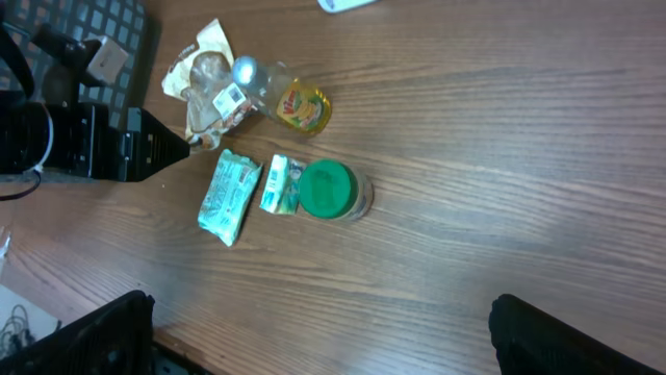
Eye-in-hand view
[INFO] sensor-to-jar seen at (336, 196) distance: 36.5 cm
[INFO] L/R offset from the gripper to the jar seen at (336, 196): right: 0.5 cm
